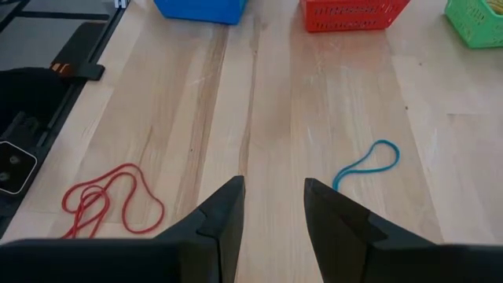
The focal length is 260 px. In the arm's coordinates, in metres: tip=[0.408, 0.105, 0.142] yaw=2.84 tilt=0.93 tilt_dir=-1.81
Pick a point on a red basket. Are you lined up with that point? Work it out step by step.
Red basket: at (331, 15)
Spot straight below the gripper: (276, 248)
Offset right in the picture ≈ 0.092 m
Offset up in the picture ≈ 0.298 m
Picture right, in the arm's axes = (cos(yaw), sin(yaw)) = (cos(2.84), sin(2.84)) = (-0.955, 0.297)
Picture up, in the arm's axes = (-sin(yaw), cos(yaw)) = (-0.297, -0.955)
Move = offset right × picture right + offset up × picture up = 0.092 × (-0.955, 0.297) + 0.298 × (-0.297, -0.955) = (-0.176, -0.257) m
Goal = tip + move = (0.408, 0.105) + (-0.176, -0.257) = (0.232, -0.152) m
Distance to move = √((-0.176)² + (-0.257)²) = 0.311 m
Lined up (within 0.02 m)? 0.311 ≥ 0.02, so no
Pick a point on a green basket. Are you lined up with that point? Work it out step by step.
Green basket: at (477, 23)
Spot straight below the gripper: (276, 248)
Offset right in the picture ≈ 0.279 m
Offset up in the picture ≈ 0.270 m
Picture right, in the arm's axes = (cos(yaw), sin(yaw)) = (cos(2.84), sin(2.84)) = (-0.955, 0.297)
Picture up, in the arm's axes = (-sin(yaw), cos(yaw)) = (-0.297, -0.955)
Move = offset right × picture right + offset up × picture up = 0.279 × (-0.955, 0.297) + 0.270 × (-0.297, -0.955) = (-0.347, -0.175) m
Goal = tip + move = (0.408, 0.105) + (-0.347, -0.175) = (0.061, -0.070) m
Distance to move = √((-0.347)² + (-0.175)²) = 0.389 m
Lined up (within 0.02 m)? 0.389 ≥ 0.02, so no
